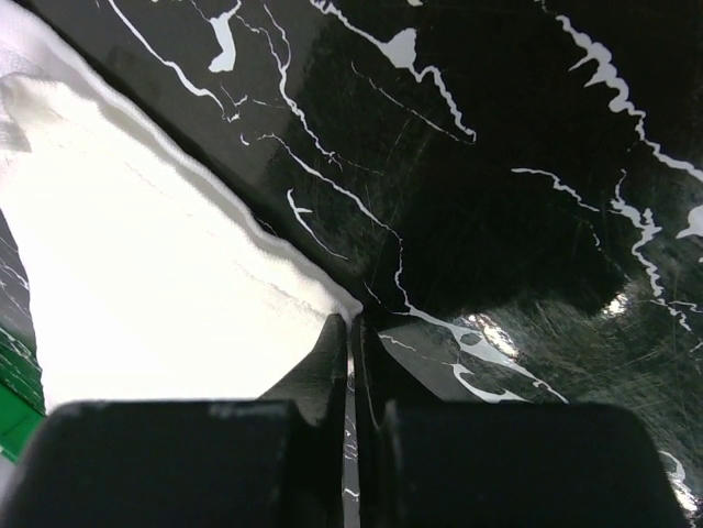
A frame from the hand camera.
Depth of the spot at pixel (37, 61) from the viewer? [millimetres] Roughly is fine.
About 144 mm.
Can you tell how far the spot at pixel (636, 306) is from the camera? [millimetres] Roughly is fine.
About 99 mm.
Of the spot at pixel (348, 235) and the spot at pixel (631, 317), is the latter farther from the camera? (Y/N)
N.
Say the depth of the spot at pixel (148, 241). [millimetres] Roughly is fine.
About 176 mm.
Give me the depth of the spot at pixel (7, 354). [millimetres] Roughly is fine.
About 525 mm.
